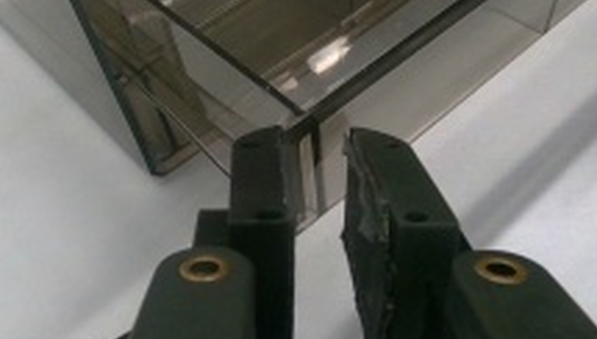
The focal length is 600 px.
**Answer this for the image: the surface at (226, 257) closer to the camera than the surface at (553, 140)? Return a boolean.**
True

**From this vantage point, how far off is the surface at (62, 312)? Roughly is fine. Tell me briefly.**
Roughly 151 millimeters from the viewpoint.

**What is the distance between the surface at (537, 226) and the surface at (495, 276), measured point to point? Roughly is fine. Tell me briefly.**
Close to 87 millimeters.

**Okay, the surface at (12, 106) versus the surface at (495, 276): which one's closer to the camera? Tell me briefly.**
Looks like the surface at (495, 276).

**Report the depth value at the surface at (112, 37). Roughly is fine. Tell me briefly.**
130 millimeters from the camera.

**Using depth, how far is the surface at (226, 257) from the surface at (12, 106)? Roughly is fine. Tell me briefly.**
Around 158 millimeters.

